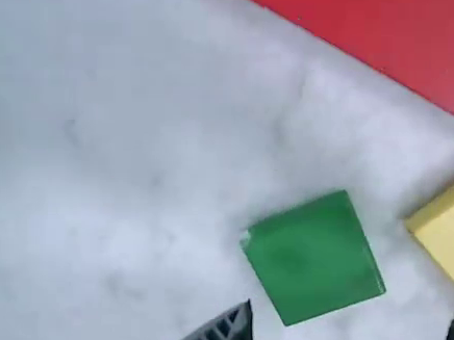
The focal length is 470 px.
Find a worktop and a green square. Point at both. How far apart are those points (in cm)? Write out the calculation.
Worktop: at (74, 194), depth: about 14.2 cm
Green square: at (312, 257), depth: about 14.0 cm
Offset in the image plane: about 7.4 cm
Depth offset = 14.2 - 14.0 = 0.2 cm
Total distance = sqrt(offset in the image plane^2 + depth offset^2) = sqrt(7.4^2 + 0.2^2) = 7.4 cm
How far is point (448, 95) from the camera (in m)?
0.118
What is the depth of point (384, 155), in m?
0.134
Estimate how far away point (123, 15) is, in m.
0.119
